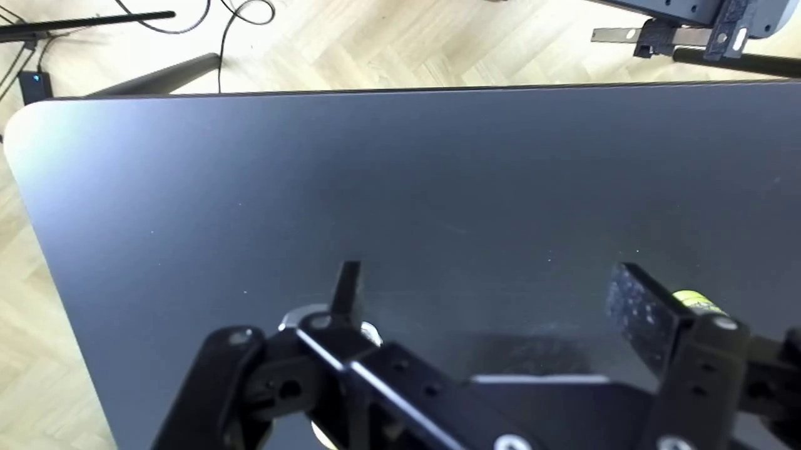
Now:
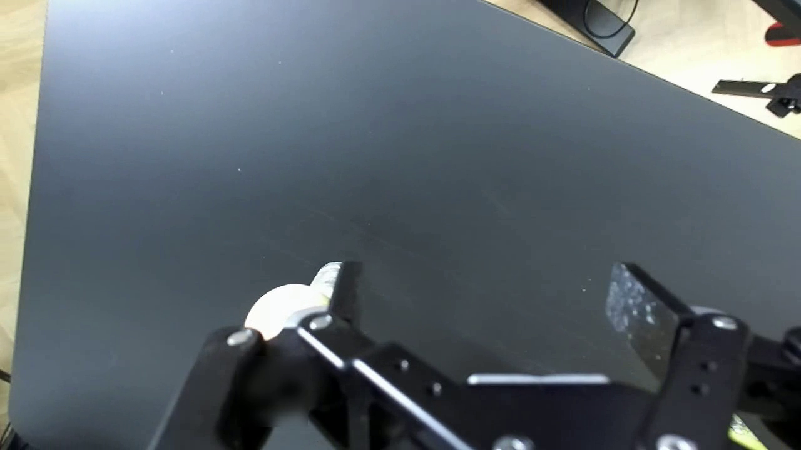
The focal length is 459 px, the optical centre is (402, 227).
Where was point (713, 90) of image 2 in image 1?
[592, 39]
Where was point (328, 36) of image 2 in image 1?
[268, 169]
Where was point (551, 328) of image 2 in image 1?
[537, 297]
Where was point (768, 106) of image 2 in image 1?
[635, 53]
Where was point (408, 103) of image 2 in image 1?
[353, 189]
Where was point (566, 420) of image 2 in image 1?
on the gripper
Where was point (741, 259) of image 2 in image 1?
[658, 187]
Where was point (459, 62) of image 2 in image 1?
[378, 143]
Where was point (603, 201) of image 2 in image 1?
[535, 192]
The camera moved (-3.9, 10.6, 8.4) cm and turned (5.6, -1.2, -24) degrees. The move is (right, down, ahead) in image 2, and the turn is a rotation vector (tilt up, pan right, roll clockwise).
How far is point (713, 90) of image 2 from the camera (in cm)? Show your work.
Same point in image 1: (592, 39)
Lens distortion: small
With the camera's turn undone = (592, 39) rotated by (-5.6, 1.2, 24) degrees = (648, 179)
Disparity in y = 179 − 90 = 89 px
Pixels from centre = 179 − 227 = -48 px
Depth = (focal length × move down − pixels from centre × move ahead) ÷ disparity = (459 × 10.6 − (-48) × 8.4) ÷ 89 = (4865.4 − (-403.2)) ÷ 89 = 5268.6 ÷ 89 = 59.2 cm
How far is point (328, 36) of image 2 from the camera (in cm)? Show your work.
Same point in image 1: (268, 169)
Lens distortion: small
With the camera's turn undone = (268, 169) rotated by (-5.6, 1.2, 24) degrees = (305, 167)
Disparity in y = 167 − 36 = 131 px
Pixels from centre = 167 − 227 = -60 px
Depth = (focal length × move down − pixels from centre × move ahead) ÷ disparity = (459 × 10.6 − (-60) × 8.4) ÷ 131 = (4865.4 − (-504)) ÷ 131 = 5369.4 ÷ 131 = 41.0 cm
